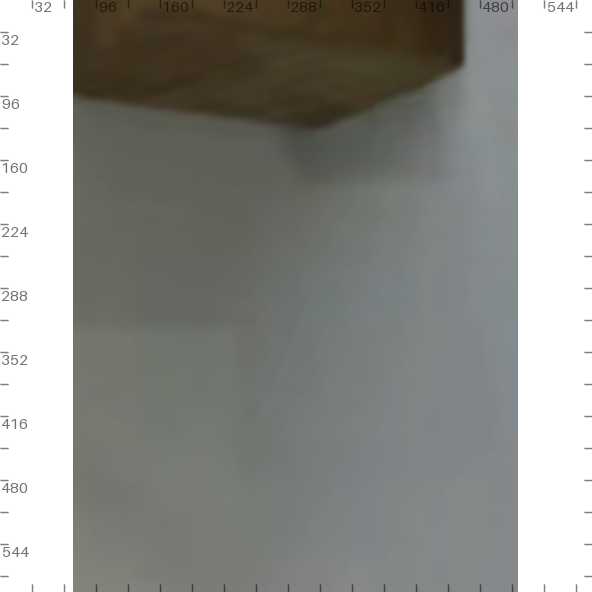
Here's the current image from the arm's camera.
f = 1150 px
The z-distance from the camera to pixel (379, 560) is 13.5 cm.
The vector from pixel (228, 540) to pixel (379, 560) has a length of 2.1 cm.
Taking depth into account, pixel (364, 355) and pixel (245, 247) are 2.0 cm apart.
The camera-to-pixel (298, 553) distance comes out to 13.1 cm.
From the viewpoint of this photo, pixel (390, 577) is 13.3 cm away.
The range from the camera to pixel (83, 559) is 12.0 cm.
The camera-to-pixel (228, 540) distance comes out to 12.5 cm.
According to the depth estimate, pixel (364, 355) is 13.6 cm from the camera.
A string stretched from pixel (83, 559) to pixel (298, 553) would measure 2.5 cm.
